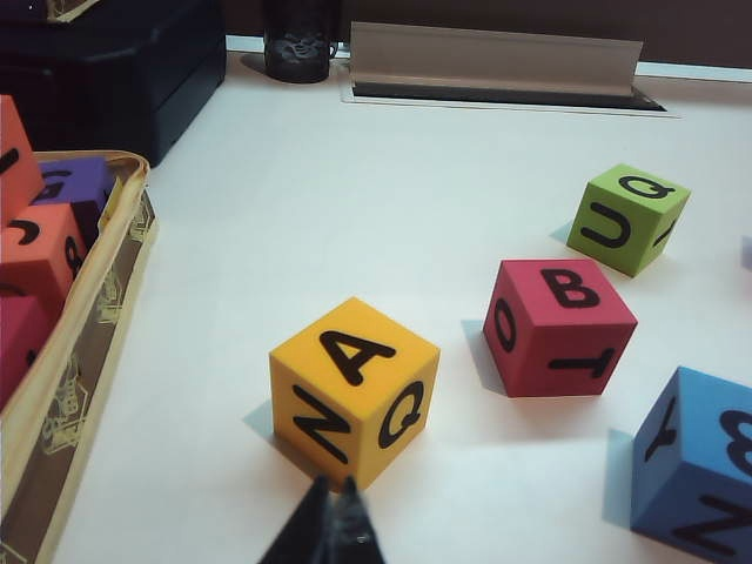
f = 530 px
<question>which is further from the gripper's fingertips, the yellow-orange block at x=354, y=389 or the blue block at x=696, y=462? give the object's name.</question>
<answer>The blue block</answer>
<question>How should the gripper move laterally to line up with the open fabric case at x=71, y=341: to the right or to the left?</question>
<answer>Left</answer>
<question>Taking the yellow-orange block at x=354, y=389 as the fixed target, in which direction, right or left, must the lime-green block at x=625, y=216 travel within the frame?</question>
<answer>Left</answer>
<question>Which horizontal direction, as seen in the wrist camera image, should the red block at x=558, y=326 be moved so it's aligned with the gripper?</question>
<answer>Left</answer>
